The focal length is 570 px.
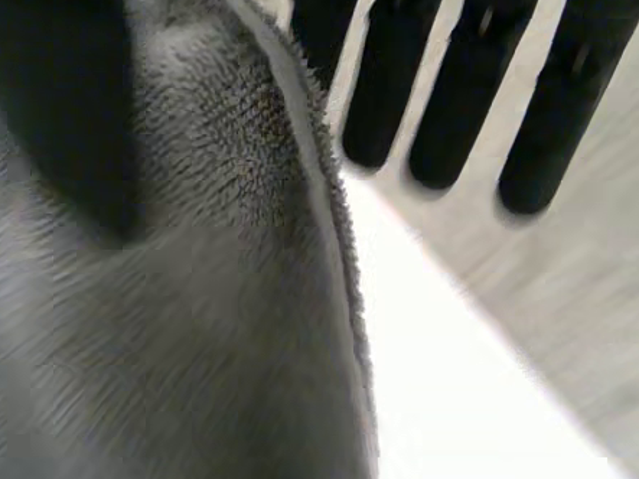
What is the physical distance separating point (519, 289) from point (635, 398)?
166mm

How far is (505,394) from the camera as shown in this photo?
59.4 centimetres

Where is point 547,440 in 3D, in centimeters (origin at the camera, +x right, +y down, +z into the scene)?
(23.3, 20.6, 57.3)

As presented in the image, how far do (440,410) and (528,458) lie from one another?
0.337 ft

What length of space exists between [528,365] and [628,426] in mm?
117

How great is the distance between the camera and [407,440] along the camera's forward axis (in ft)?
1.58

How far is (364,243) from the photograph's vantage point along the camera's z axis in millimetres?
662

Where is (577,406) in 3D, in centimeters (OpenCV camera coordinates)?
(29.0, 18.7, 63.0)

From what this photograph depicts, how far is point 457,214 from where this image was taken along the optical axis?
716 mm

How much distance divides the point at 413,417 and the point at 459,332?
15.9 centimetres

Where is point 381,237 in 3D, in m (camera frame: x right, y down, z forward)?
(0.076, -0.003, 0.697)

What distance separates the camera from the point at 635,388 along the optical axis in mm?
595

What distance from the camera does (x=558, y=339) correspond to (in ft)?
2.11

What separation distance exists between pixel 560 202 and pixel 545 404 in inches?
8.89

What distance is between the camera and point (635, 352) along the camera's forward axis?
0.60 metres

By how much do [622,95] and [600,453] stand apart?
384 mm

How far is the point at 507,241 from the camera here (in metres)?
0.68

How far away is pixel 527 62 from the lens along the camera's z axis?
64.9 centimetres
